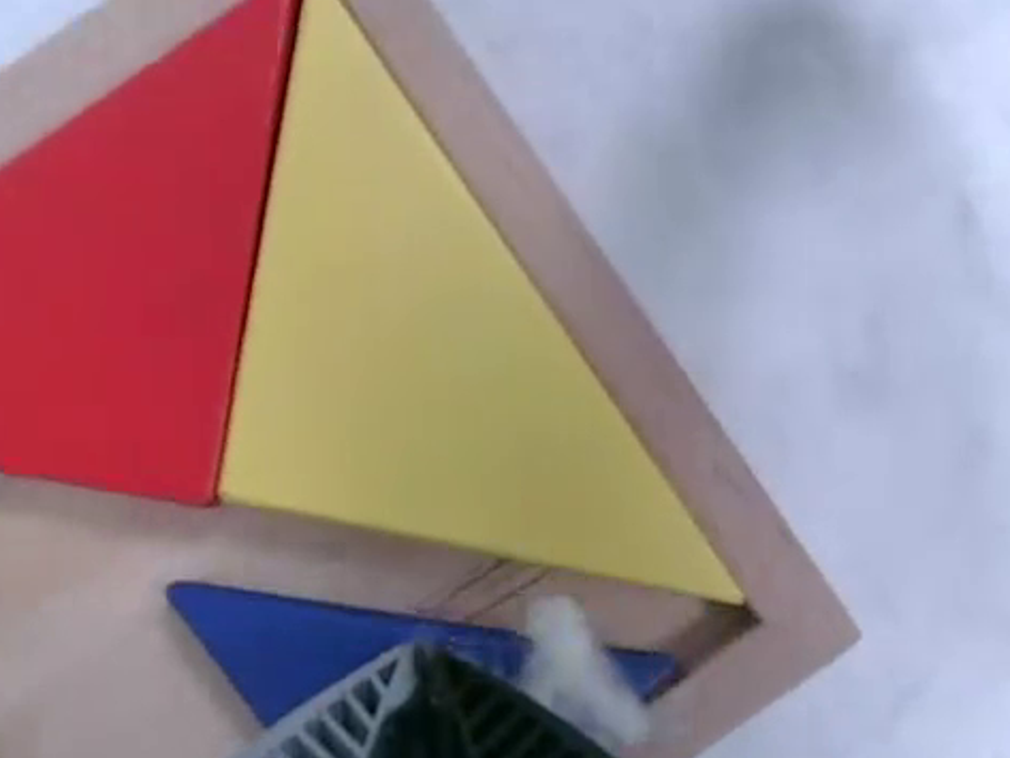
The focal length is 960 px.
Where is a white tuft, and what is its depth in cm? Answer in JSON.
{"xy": [577, 669], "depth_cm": 12.9}
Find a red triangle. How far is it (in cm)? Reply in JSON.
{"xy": [37, 293], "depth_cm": 12.5}
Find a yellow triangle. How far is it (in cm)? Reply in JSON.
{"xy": [419, 379], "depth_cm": 12.7}
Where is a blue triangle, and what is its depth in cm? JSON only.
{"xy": [280, 630], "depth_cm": 13.1}
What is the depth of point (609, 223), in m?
0.13
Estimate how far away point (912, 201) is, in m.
0.14
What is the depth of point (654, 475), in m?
0.13
